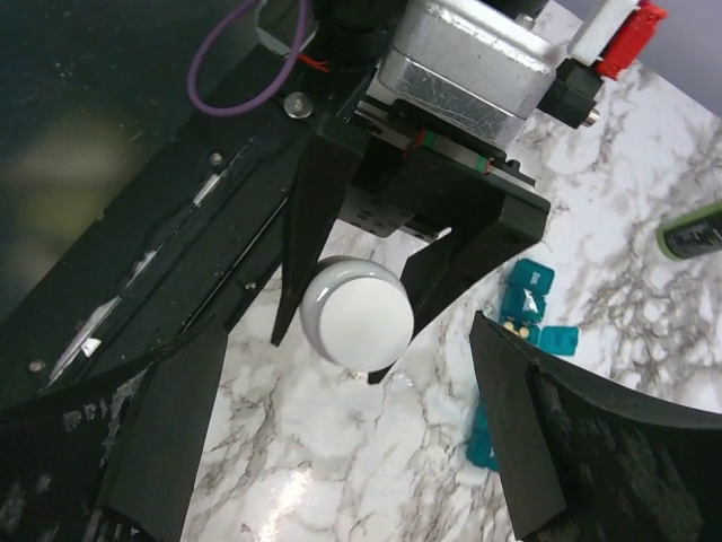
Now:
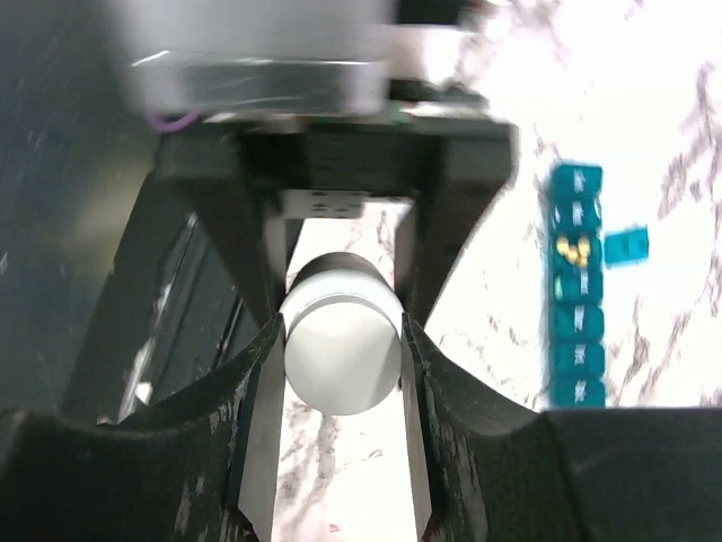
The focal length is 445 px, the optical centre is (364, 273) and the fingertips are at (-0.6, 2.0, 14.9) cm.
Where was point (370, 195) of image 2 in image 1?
[410, 221]
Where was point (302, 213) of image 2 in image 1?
[346, 215]
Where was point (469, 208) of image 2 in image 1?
[499, 250]
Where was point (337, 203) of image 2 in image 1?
[381, 217]
